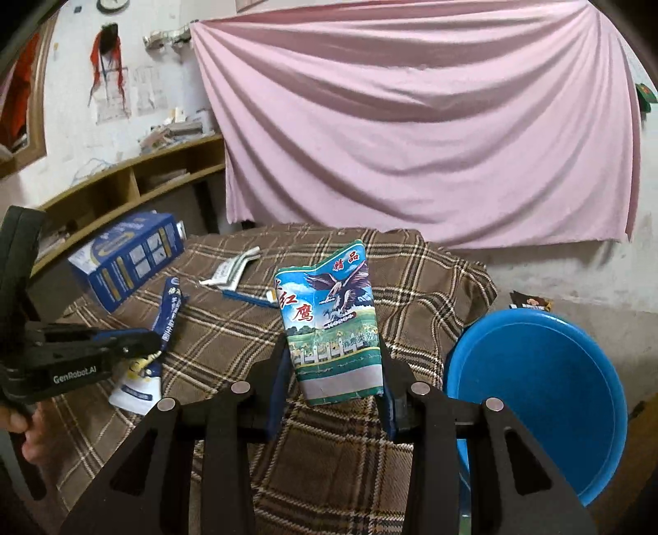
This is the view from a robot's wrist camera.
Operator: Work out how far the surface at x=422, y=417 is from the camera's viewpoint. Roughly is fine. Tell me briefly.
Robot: The depth at the surface at x=422, y=417 is 6 centimetres.
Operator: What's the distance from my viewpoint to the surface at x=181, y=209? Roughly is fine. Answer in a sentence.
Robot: From the viewpoint of this photo, the surface at x=181, y=209 is 115 centimetres away.
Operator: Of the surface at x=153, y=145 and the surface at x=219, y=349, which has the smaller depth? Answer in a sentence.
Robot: Looking at the surface at x=153, y=145 and the surface at x=219, y=349, what sits nearer the lens is the surface at x=219, y=349.
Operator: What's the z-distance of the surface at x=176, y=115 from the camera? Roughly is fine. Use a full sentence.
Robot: The distance between the camera and the surface at x=176, y=115 comes out to 81 centimetres.
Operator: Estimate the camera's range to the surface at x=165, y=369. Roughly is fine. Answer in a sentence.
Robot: By my estimate, the surface at x=165, y=369 is 17 centimetres from the camera.
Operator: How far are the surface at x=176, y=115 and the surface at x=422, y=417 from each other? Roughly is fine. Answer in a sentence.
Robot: In the real scene, the surface at x=176, y=115 and the surface at x=422, y=417 are separated by 127 centimetres, point to point.
